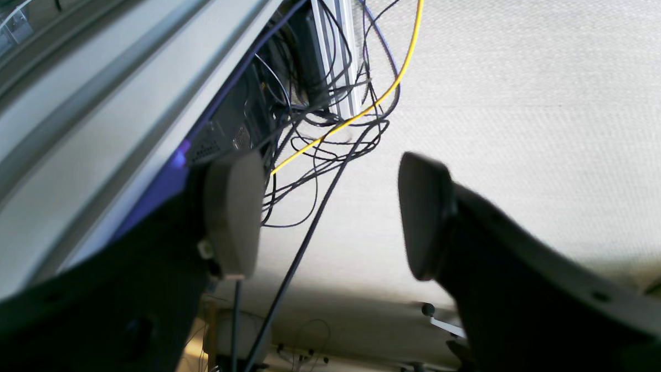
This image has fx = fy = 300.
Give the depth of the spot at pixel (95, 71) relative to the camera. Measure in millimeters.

Looks like 132 mm.

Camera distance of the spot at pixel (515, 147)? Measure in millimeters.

743 mm from the camera.

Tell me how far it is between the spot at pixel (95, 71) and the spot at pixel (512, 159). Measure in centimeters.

Around 85.0 cm, point to point.

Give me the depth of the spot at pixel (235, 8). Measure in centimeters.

20.8 cm or so.

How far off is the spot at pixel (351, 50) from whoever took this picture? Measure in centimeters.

About 58.5 cm from the camera.

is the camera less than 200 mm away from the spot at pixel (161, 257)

yes

